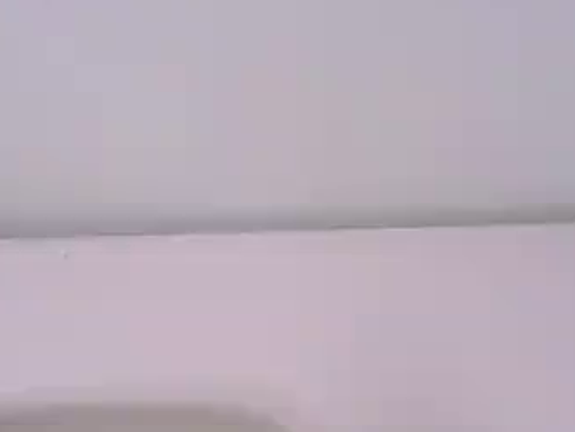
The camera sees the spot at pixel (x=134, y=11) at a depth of 519 millimeters.
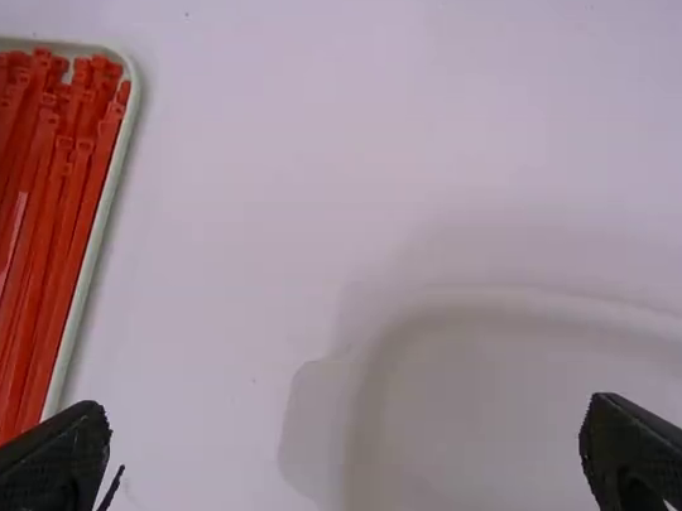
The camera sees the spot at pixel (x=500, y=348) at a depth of 255 millimeters.
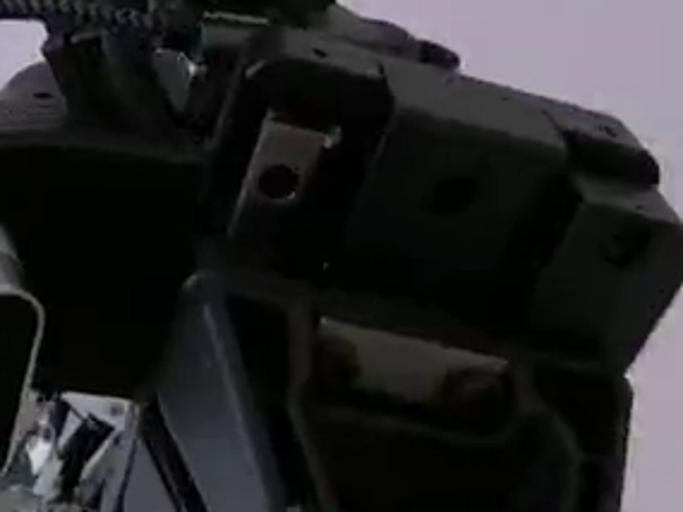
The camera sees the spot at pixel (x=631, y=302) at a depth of 141 millimeters.
